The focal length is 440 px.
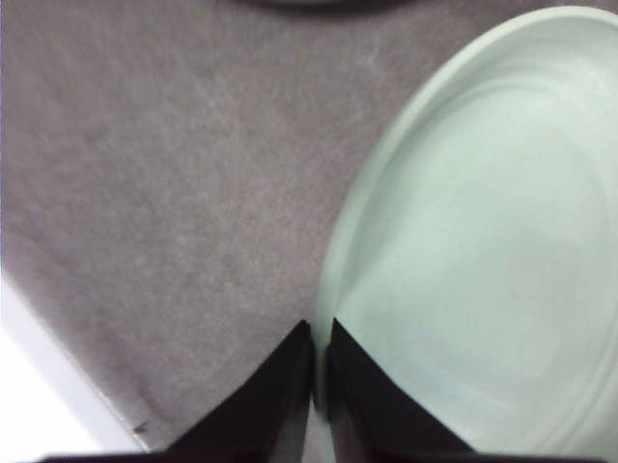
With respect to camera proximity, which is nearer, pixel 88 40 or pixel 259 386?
pixel 259 386

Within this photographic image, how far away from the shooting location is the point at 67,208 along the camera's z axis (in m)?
0.239

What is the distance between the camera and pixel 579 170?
0.163 meters

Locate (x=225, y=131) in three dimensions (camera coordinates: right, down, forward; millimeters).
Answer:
(-53, -57, 252)

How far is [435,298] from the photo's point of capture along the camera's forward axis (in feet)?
0.501

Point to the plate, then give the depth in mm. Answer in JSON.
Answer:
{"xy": [483, 242], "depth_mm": 156}

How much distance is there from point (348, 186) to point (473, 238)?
0.119 metres

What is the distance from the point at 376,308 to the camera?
0.472 feet

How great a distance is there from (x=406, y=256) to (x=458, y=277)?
24 millimetres

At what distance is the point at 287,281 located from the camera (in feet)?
0.853

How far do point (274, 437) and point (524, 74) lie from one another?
130mm

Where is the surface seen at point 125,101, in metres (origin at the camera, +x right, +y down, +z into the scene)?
(-0.107, -0.072, 0.244)

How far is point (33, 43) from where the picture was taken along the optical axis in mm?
236

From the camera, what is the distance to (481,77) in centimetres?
13.1

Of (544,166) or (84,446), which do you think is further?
(84,446)

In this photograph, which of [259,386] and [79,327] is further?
[79,327]

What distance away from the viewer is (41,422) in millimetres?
238

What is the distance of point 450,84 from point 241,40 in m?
0.173
